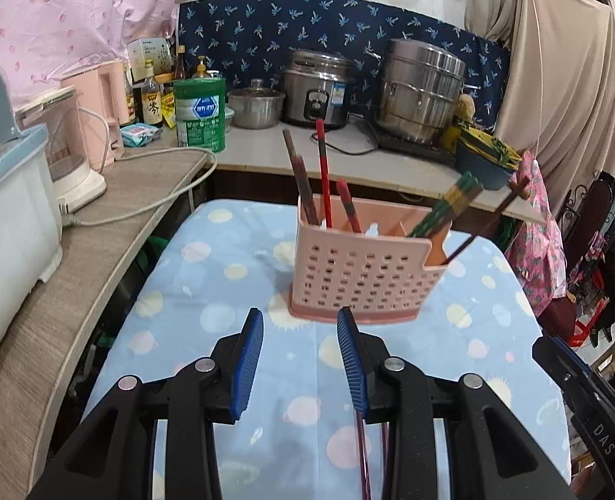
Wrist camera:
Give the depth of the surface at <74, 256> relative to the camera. Depth: 27.3 centimetres.
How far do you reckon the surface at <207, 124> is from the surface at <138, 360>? Just about 50.7 centimetres.
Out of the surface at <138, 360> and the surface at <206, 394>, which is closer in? The surface at <206, 394> is closer.
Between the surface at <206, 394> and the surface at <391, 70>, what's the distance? Approximately 86.3 centimetres.
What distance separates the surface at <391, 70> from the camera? It's 64.0 centimetres away.
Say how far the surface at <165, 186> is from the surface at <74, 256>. 20.9 centimetres
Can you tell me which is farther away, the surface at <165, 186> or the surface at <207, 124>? The surface at <207, 124> is further.
